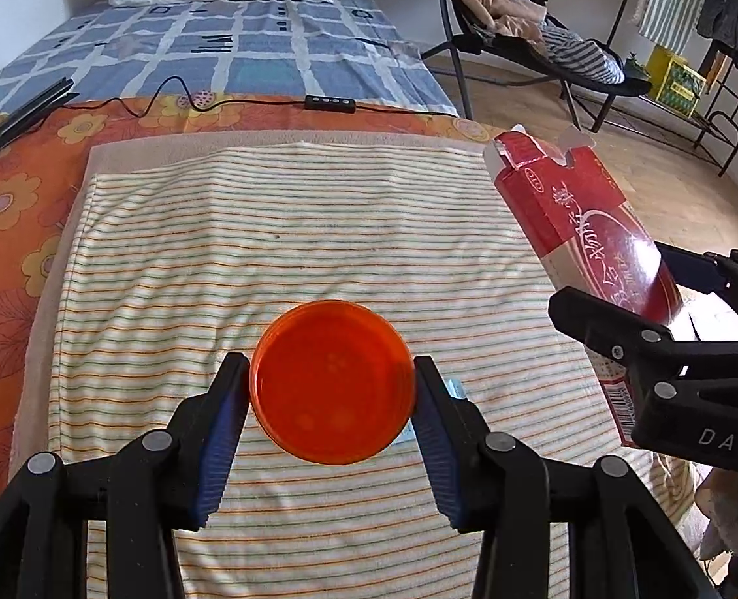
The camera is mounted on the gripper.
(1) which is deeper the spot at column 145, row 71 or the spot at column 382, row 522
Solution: The spot at column 145, row 71.
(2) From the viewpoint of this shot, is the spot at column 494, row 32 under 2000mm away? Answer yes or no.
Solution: Yes.
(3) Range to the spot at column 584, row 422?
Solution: Approx. 287mm.
